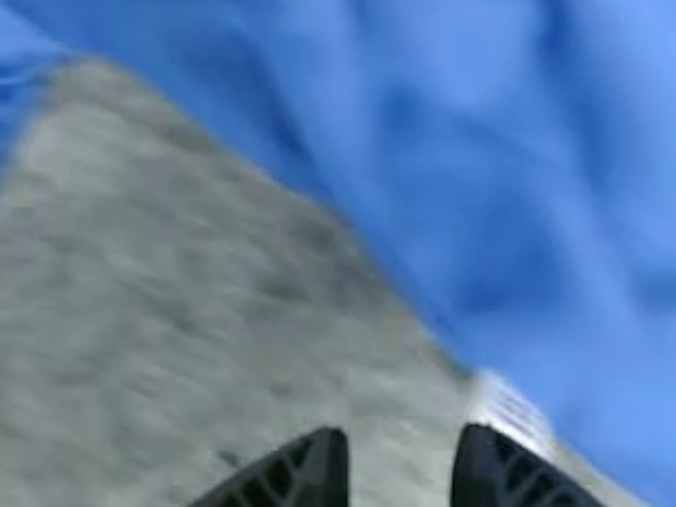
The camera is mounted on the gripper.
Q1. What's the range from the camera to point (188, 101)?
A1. I'd say 21.2 cm.

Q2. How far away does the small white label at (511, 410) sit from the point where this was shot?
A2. 18.7 cm or so.

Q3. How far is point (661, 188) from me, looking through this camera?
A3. It's roughly 19.5 cm from the lens.

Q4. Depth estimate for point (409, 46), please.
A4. Estimated at 21.2 cm.

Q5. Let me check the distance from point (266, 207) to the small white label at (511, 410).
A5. Around 6.5 cm.

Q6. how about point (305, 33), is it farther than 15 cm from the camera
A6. yes

